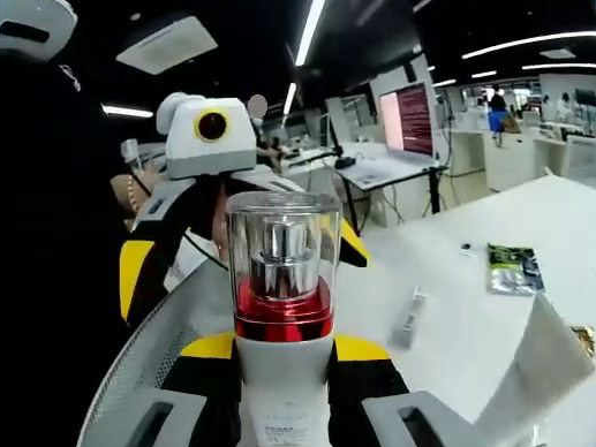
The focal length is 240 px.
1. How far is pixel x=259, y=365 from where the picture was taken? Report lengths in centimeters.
Depth: 8.0 centimeters.
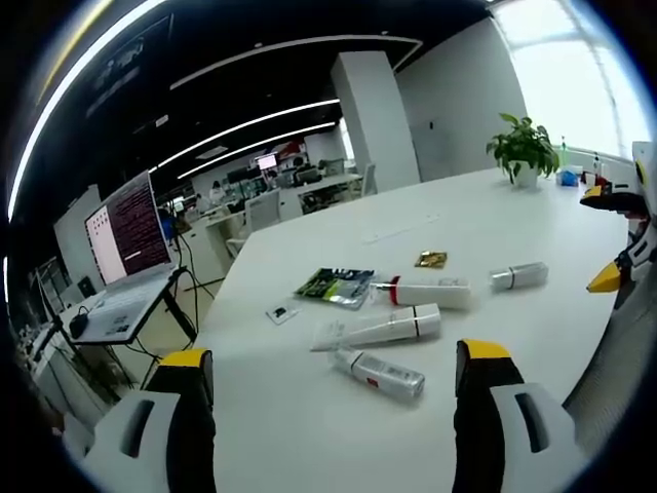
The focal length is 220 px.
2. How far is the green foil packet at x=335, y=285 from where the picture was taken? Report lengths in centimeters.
Depth: 43.0 centimeters.
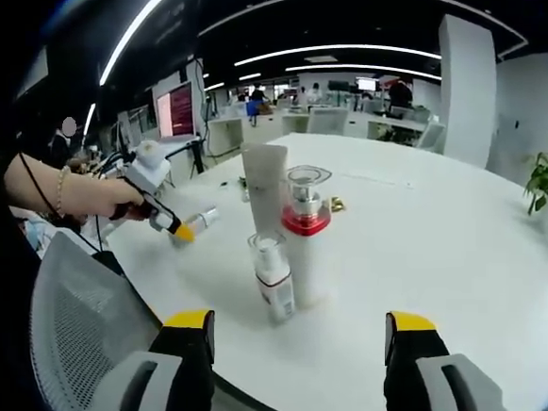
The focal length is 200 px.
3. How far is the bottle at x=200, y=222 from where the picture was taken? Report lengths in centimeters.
Depth: 39.6 centimeters.
